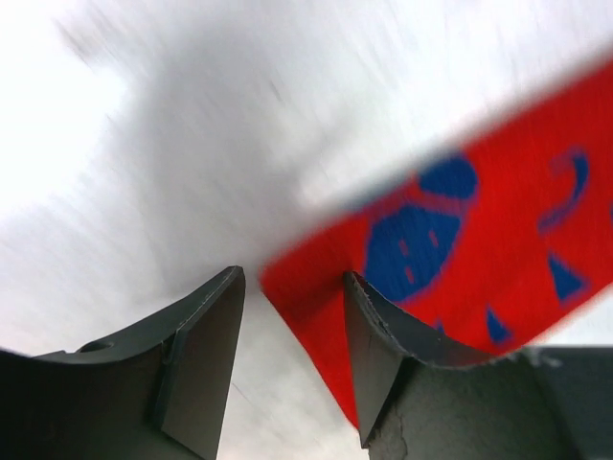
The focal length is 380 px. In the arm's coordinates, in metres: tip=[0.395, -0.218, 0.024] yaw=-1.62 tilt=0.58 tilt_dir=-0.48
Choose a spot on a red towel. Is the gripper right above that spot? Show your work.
Red towel: pixel (490, 244)
Spot straight below the gripper: (288, 269)
Gap right in the picture ≈ 0.097 m
Gap up in the picture ≈ 0.002 m
Picture right, in the arm's axes = (cos(yaw), sin(yaw)) = (cos(-1.62), sin(-1.62)) = (-0.049, -0.999)
Picture up, in the arm's axes = (-sin(yaw), cos(yaw)) = (0.999, -0.049)
Move = gap right × picture right + gap up × picture up = 0.097 × (-0.049, -0.999) + 0.002 × (0.999, -0.049) = (-0.003, -0.097) m
Goal = tip + move = (0.395, -0.218) + (-0.003, -0.097) = (0.392, -0.315) m
Distance to move = √((-0.003)² + (-0.097)²) = 0.097 m
Lined up (within 0.02 m)? 0.097 ≥ 0.02, so no
